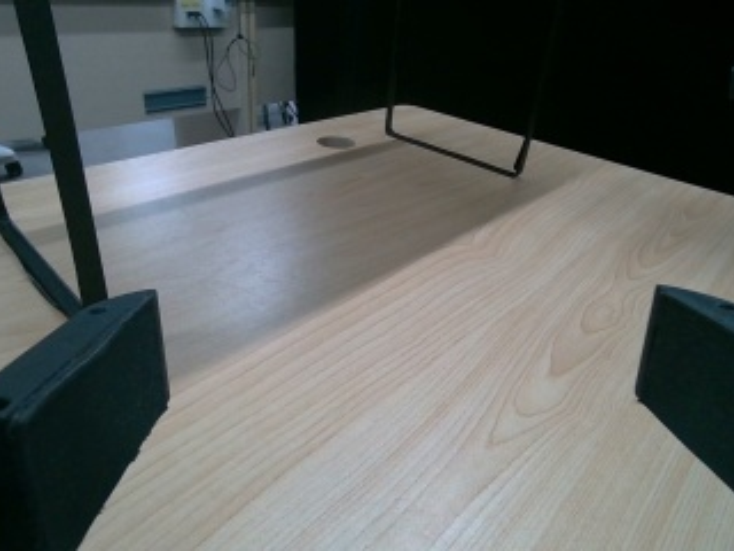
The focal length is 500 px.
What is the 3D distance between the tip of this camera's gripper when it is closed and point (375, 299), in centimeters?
26.2

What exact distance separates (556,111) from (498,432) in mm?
816

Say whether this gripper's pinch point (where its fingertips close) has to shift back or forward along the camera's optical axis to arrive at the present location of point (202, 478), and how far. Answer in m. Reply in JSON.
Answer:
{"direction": "forward", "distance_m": 0.120}

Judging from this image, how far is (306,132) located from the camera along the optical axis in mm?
715

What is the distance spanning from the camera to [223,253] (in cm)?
41.2

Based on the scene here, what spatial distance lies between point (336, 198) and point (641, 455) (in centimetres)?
35.7

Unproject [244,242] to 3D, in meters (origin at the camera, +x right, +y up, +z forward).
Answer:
(-0.106, 0.029, 0.430)

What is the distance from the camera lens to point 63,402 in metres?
0.06

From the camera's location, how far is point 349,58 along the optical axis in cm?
147.1

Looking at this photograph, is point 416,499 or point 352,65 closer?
point 416,499

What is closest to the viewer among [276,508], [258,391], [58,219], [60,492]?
[60,492]

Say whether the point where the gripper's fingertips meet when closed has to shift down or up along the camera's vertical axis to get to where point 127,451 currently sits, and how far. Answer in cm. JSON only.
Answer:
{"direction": "down", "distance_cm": 2.0}

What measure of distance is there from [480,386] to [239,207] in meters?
0.30

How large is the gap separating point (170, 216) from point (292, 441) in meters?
0.29

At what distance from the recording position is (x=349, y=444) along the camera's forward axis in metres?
0.26

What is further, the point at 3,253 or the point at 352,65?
the point at 352,65

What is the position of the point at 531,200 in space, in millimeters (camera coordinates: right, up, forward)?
(183, 83, 563)

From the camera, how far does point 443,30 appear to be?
112.9 centimetres

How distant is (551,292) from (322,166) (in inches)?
12.59

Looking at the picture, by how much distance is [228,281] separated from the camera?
0.38m

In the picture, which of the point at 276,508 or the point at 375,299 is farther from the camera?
the point at 375,299

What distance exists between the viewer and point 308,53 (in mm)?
1555

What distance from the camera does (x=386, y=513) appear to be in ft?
0.75

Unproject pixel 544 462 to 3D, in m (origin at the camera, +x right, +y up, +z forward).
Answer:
(0.092, -0.097, 0.261)

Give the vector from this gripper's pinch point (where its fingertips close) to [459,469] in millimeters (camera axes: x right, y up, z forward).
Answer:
(41, -90, 138)

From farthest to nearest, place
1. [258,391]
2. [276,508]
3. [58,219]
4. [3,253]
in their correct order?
1. [58,219]
2. [3,253]
3. [258,391]
4. [276,508]

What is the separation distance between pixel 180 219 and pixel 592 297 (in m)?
0.36
